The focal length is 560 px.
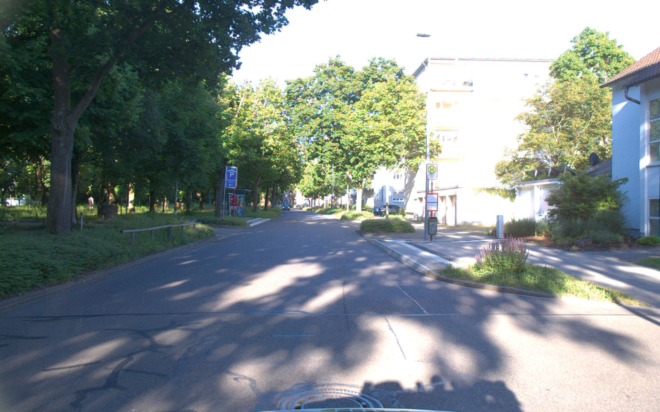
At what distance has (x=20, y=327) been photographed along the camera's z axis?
23.0 feet

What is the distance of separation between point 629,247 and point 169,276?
44.4 feet

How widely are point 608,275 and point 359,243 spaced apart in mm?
11112

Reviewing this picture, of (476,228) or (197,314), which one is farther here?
(476,228)

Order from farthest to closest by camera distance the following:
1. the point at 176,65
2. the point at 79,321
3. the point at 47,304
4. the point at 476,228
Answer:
the point at 476,228
the point at 176,65
the point at 47,304
the point at 79,321

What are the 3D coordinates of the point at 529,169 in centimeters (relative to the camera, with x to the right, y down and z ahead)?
(1336, -219, 3819)

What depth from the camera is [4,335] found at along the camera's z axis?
21.5 feet

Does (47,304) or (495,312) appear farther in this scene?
(47,304)

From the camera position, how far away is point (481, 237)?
2338 centimetres

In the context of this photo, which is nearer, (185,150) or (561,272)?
(561,272)

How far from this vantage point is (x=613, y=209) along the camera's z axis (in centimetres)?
2339

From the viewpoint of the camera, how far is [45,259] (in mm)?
10084

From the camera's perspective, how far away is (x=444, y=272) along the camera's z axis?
11.8 meters

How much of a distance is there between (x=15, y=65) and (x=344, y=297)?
524 inches

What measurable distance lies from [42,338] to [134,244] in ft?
30.7

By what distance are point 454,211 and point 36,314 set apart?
105 ft

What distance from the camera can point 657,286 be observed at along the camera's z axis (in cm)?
1026

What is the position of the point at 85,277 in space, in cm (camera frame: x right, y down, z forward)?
(-511, 147, 1136)

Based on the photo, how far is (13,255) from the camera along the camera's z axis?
31.1ft

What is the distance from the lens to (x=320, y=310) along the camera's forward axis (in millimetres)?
8072

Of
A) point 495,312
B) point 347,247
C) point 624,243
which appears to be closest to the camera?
point 495,312

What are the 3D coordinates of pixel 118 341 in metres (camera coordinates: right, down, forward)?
(-2.43, 1.48, 6.21)

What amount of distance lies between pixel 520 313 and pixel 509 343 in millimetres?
1974
